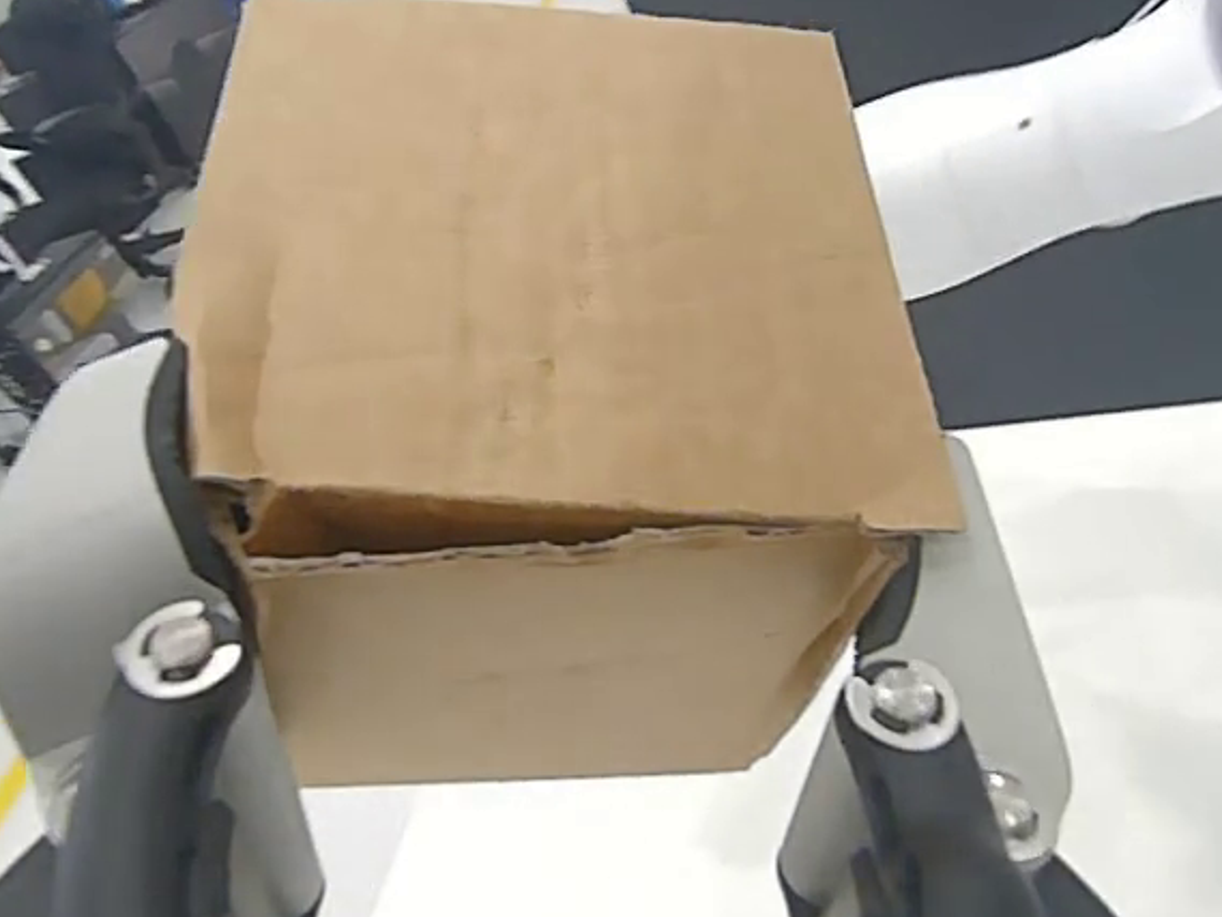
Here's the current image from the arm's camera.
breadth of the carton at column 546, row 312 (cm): 8
